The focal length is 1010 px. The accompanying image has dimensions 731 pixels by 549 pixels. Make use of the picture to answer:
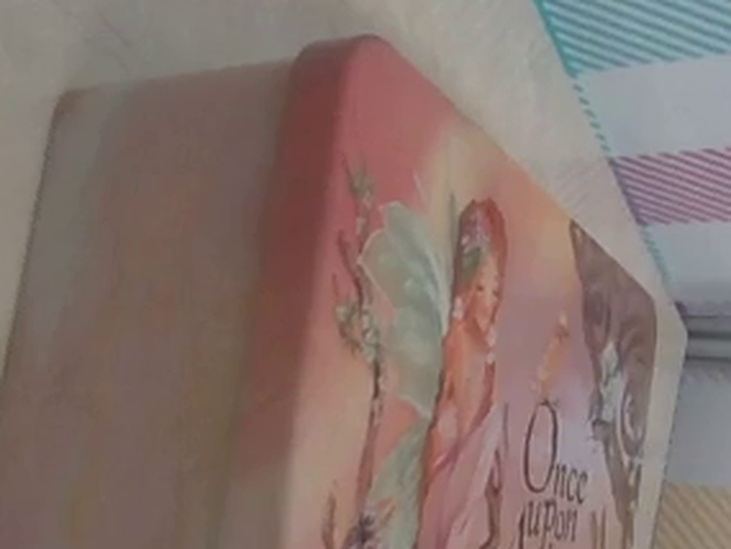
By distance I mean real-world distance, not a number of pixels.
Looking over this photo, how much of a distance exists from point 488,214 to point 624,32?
34.0cm

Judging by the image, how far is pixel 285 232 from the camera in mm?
197

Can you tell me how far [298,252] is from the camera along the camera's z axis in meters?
0.195

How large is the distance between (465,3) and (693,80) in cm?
19.4

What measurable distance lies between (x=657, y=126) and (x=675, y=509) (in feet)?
1.123

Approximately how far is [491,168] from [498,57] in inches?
9.31

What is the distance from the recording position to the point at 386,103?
0.213m

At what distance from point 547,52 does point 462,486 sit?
334 millimetres

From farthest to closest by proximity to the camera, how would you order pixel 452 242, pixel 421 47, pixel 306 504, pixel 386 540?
pixel 421 47
pixel 452 242
pixel 386 540
pixel 306 504

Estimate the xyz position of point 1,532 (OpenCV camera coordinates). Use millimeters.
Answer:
(-82, 58, 216)

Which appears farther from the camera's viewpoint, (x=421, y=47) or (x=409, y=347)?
(x=421, y=47)

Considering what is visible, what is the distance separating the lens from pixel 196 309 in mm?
205

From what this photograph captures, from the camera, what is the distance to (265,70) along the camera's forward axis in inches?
8.41

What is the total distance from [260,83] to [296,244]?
39 millimetres

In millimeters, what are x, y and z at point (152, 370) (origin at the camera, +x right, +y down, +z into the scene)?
(-44, 20, 206)

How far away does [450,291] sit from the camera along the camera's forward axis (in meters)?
0.240

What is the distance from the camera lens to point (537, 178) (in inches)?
20.85

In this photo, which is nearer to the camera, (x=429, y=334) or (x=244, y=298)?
(x=244, y=298)

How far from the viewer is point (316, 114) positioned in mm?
203

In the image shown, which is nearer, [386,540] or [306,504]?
[306,504]

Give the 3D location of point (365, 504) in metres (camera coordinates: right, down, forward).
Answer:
(0.000, 0.047, 0.208)

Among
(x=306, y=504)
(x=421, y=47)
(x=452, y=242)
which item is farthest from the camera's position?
(x=421, y=47)

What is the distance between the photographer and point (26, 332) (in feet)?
0.754
